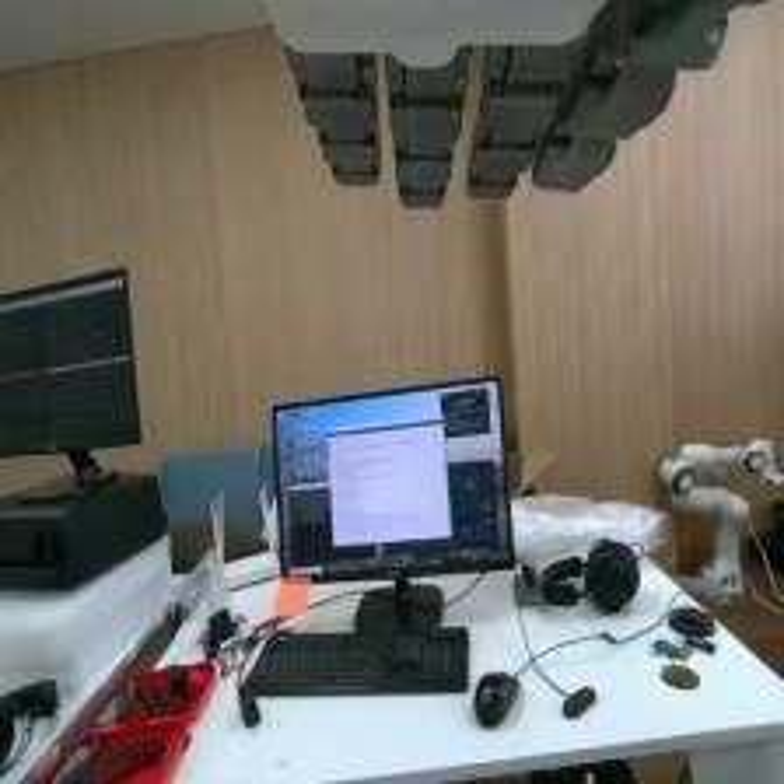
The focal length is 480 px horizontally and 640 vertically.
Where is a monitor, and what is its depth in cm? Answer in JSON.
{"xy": [397, 484], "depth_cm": 108.5}
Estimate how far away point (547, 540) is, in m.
1.110
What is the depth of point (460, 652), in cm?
92.7
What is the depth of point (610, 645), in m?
0.911
